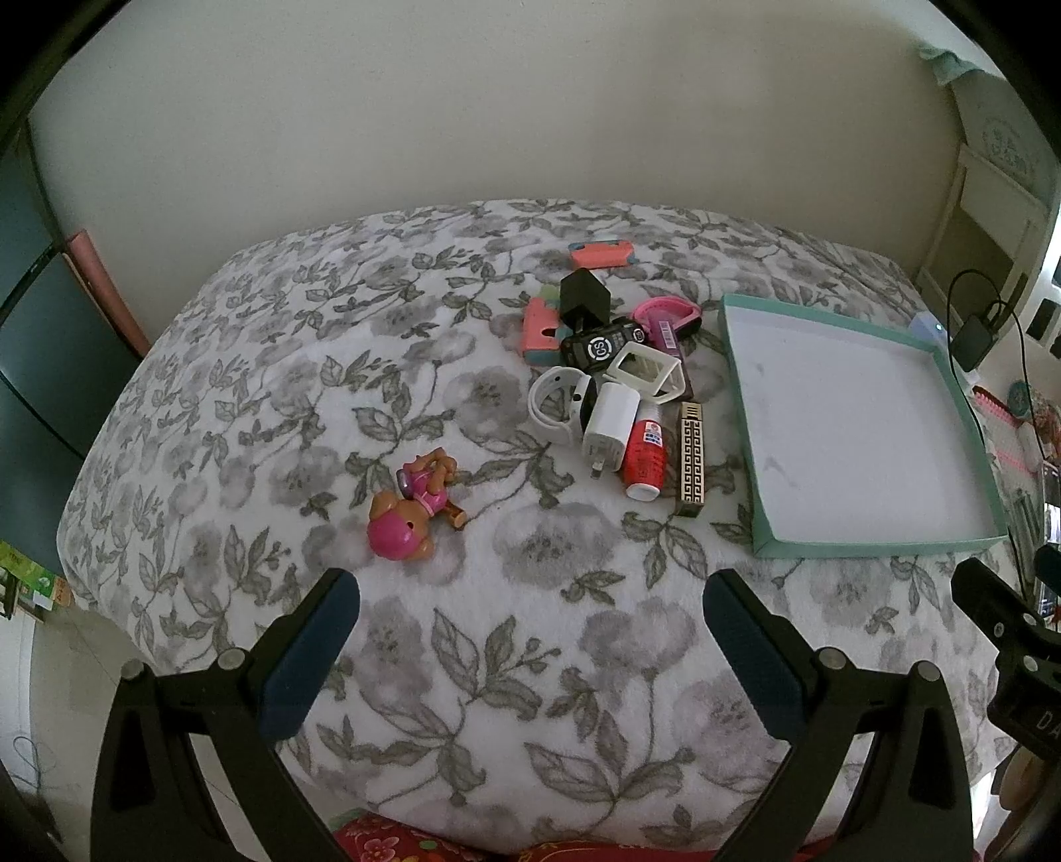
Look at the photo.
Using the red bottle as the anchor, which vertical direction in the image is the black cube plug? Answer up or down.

Up

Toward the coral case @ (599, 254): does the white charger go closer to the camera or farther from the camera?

Farther

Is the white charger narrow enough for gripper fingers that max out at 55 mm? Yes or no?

Yes

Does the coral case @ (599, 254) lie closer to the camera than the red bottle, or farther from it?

Farther

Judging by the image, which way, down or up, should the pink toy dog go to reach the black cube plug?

Up

